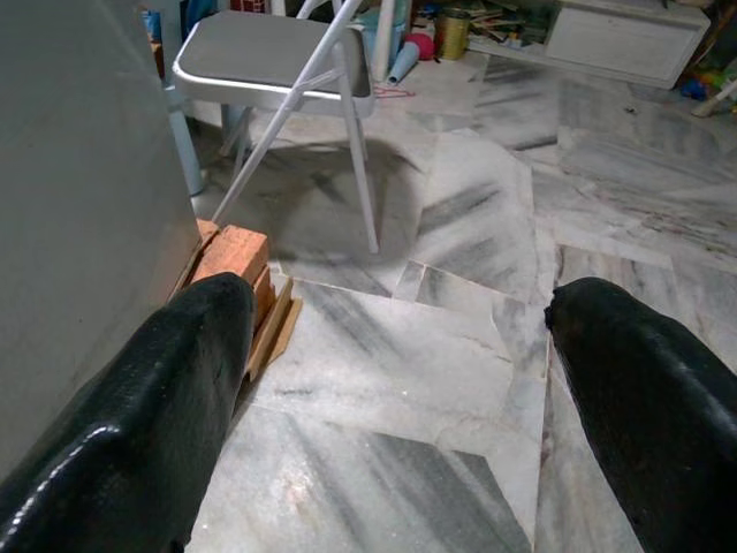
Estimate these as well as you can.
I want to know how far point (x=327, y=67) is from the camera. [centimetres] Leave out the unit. 82.1
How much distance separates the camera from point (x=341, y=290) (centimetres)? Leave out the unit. 105.1
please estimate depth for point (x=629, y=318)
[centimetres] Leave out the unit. 7.7
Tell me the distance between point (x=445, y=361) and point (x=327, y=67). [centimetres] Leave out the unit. 60.4
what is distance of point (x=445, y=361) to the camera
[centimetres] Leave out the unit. 95.4
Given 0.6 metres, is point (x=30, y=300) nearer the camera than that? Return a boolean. True
